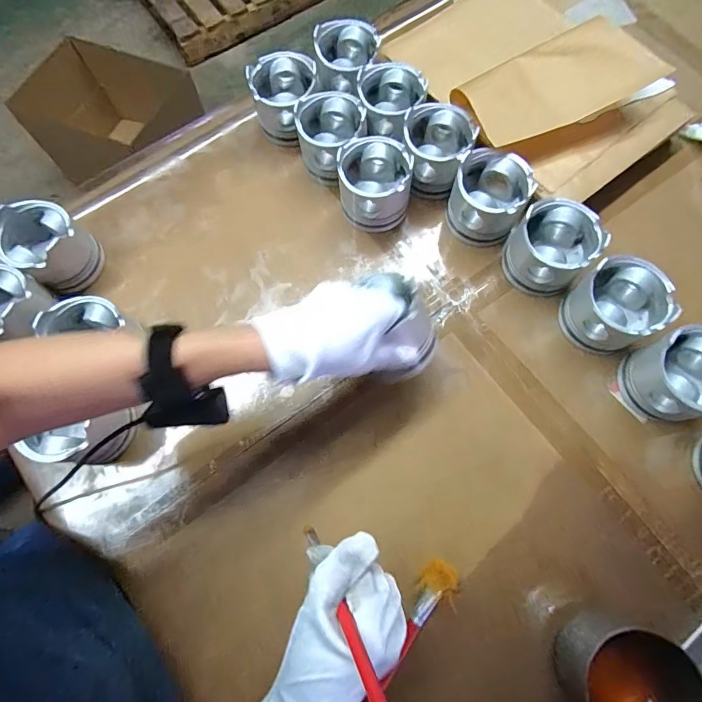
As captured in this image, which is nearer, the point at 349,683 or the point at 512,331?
the point at 349,683

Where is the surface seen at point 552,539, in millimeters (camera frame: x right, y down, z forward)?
(223, 209, 465)

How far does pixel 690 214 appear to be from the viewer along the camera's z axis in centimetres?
59.5

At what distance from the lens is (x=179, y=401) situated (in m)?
0.366

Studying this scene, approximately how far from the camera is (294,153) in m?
0.627

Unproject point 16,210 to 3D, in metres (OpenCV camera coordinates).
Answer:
(-0.413, -0.173, 0.520)

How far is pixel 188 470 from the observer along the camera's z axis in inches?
19.55

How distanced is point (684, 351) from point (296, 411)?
448 mm

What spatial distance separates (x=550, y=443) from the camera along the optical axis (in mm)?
488

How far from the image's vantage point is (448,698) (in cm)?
44.1

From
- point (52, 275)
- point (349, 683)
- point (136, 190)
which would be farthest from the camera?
point (136, 190)

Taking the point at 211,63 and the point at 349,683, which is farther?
the point at 211,63

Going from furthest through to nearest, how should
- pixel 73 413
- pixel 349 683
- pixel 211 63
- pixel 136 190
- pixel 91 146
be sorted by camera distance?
pixel 211 63 → pixel 91 146 → pixel 136 190 → pixel 73 413 → pixel 349 683

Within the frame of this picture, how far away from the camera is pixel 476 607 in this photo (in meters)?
0.459

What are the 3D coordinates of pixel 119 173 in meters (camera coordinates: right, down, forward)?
(-0.339, -0.260, 0.617)

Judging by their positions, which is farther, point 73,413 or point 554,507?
point 554,507

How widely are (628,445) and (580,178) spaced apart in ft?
1.140

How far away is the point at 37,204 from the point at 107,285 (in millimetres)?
121

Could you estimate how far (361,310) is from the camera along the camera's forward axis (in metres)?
0.380

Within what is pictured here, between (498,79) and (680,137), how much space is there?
29.0 cm

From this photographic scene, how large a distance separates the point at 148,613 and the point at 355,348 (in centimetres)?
36.9

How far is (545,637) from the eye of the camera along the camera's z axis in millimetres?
439

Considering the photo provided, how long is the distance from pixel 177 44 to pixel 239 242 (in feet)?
5.624
